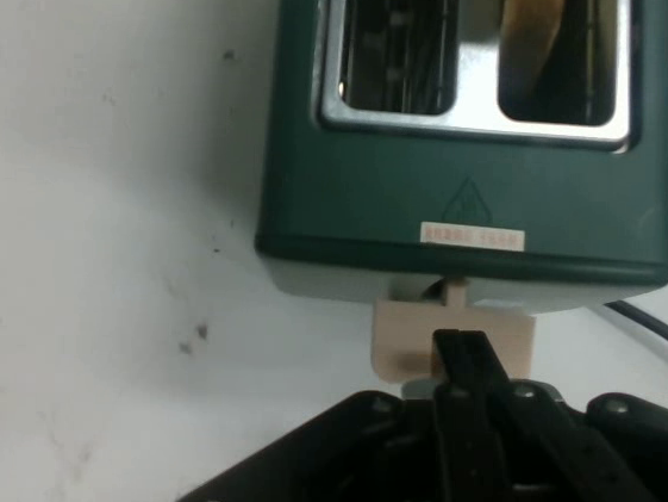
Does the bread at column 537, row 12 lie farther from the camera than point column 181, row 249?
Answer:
no
